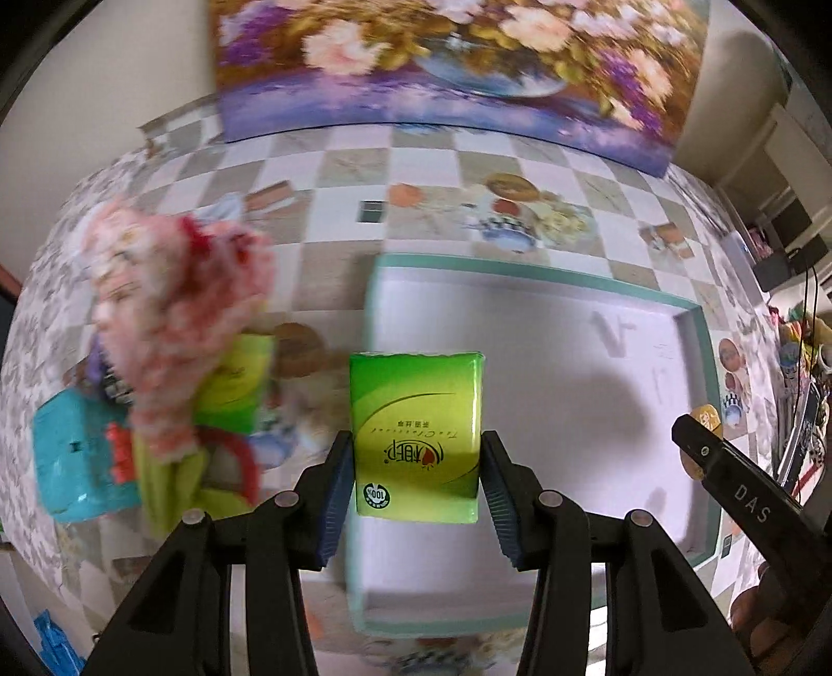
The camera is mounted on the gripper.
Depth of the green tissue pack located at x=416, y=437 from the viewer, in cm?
Roughly 10.5 cm.
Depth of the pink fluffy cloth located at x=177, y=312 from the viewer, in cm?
Roughly 13.5 cm.
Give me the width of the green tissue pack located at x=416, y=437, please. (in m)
Maybe 0.044 m.
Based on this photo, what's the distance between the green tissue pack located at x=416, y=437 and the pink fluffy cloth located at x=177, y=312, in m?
Just about 0.140 m.
